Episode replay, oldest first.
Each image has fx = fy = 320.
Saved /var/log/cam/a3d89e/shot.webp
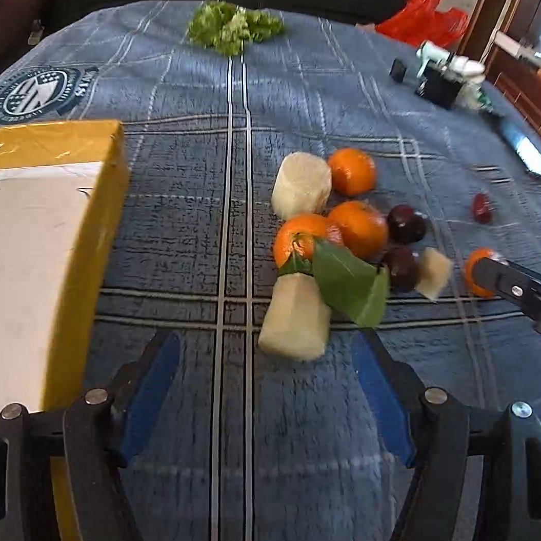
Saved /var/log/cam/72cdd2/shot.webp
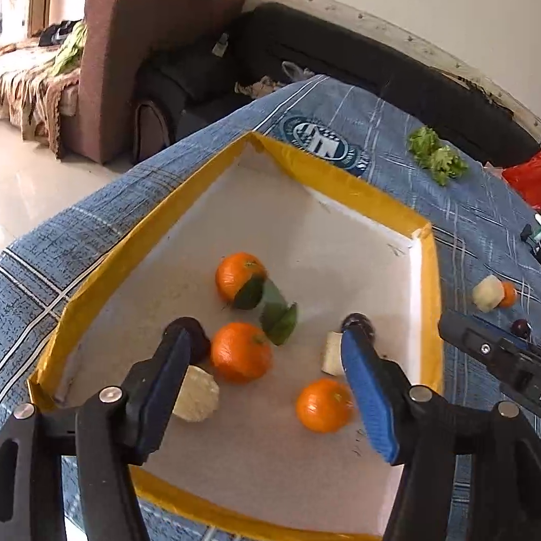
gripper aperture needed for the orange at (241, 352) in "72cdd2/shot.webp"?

0.036 m

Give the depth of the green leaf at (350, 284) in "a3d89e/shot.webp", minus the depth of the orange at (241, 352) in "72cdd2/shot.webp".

-0.029 m

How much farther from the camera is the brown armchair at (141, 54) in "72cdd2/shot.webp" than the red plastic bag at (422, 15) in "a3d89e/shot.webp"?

0.284 m

